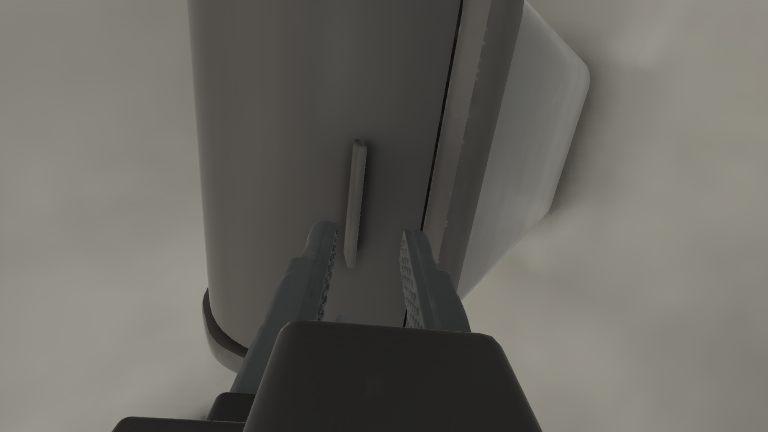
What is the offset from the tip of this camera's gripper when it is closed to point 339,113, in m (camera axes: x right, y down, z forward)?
(-0.018, -0.069, 0.026)

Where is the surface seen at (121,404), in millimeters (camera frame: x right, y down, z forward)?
(-401, 288, 538)

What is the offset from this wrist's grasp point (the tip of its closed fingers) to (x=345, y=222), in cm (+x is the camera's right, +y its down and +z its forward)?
(-1.7, -0.8, 5.3)

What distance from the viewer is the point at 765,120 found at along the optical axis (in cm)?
39.7

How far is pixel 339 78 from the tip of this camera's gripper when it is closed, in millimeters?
89

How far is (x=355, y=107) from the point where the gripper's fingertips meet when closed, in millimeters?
77

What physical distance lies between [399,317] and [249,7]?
0.716 feet

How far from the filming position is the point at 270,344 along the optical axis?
0.086m

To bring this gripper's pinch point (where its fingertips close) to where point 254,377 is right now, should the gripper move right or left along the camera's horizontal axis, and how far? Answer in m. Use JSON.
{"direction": "left", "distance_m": 0.021}

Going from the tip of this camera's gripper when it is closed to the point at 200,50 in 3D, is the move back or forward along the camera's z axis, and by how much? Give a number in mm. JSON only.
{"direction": "forward", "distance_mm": 39}

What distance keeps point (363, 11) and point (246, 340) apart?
23.4cm

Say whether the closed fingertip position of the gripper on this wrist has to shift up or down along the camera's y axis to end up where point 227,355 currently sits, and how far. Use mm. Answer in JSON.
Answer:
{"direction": "down", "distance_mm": 95}

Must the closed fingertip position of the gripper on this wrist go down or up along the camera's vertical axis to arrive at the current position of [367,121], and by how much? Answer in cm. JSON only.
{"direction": "up", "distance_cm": 6.6}

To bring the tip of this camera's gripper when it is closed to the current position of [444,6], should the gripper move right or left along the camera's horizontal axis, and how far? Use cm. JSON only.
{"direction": "right", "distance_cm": 3.9}

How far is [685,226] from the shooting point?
18.20 inches

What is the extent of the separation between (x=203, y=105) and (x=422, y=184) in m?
0.146

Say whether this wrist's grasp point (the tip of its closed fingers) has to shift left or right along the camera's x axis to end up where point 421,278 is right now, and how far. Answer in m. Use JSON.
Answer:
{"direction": "right", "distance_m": 0.020}

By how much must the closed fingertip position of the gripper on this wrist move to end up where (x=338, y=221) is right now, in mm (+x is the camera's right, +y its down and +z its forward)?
(-21, -9, 52)

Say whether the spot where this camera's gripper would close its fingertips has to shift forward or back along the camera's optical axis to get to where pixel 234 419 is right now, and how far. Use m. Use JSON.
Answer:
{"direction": "back", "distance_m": 0.104}

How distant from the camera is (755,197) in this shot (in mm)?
415
